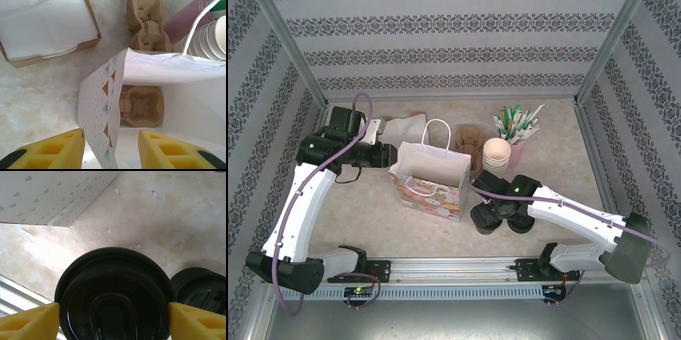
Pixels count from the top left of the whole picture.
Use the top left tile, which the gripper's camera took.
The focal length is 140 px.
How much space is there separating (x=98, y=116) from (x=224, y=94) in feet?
0.795

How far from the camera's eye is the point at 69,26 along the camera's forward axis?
0.320 meters

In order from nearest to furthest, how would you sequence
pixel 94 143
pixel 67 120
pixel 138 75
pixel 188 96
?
pixel 94 143
pixel 138 75
pixel 188 96
pixel 67 120

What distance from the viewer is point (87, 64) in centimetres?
37.3

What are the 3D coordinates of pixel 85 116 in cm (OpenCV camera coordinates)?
(-4.4, 5.4, 24.3)

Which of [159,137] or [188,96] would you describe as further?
[188,96]

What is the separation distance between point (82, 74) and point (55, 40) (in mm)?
105

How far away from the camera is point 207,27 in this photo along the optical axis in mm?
294

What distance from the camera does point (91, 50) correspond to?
38.1 cm

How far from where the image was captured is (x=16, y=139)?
0.302 meters

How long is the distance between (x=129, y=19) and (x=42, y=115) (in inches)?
12.96

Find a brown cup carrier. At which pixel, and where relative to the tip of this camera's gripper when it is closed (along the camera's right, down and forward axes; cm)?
[141,107], offset (8.5, 2.7, 29.5)

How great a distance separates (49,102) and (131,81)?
0.662 ft

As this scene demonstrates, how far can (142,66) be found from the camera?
0.180m

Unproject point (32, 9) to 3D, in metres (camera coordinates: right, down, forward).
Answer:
(-0.170, -0.168, 0.299)

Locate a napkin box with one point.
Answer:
(45, 28)

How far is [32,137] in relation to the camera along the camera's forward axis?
0.313 m

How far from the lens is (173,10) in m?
0.503

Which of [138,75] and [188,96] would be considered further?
[188,96]
